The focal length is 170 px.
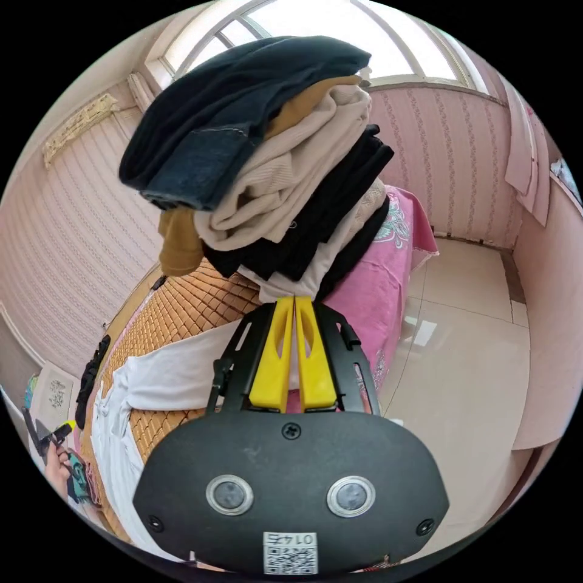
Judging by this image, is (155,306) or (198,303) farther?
(155,306)

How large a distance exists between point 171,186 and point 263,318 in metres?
0.088

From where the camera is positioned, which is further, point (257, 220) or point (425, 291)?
point (425, 291)

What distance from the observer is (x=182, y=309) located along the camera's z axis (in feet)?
1.235

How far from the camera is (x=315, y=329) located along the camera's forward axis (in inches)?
3.47

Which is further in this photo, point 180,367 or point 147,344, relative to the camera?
point 147,344

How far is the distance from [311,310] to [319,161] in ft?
0.424

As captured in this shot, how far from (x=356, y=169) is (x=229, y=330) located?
0.280 meters

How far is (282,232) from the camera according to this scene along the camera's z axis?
0.496ft

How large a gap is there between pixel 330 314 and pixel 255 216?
10.0cm

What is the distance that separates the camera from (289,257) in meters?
0.180

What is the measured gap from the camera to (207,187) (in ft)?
0.219

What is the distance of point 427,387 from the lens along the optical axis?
1.392ft

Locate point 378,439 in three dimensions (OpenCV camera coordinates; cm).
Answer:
(2.7, 4.5, 3.8)

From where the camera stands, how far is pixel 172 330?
33.6cm

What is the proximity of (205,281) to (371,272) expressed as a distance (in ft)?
1.238

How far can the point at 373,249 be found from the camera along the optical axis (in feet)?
0.744

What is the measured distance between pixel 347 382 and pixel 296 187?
0.497ft

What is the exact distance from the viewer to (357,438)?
3.9 cm

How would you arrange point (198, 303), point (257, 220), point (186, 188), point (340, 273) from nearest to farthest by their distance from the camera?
1. point (186, 188)
2. point (257, 220)
3. point (340, 273)
4. point (198, 303)

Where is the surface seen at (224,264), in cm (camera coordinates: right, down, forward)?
(-7.2, -3.4, 16.9)

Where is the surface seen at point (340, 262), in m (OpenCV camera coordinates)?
(0.061, -0.044, 0.208)

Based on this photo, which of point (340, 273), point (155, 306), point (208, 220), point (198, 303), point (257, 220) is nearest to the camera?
point (208, 220)
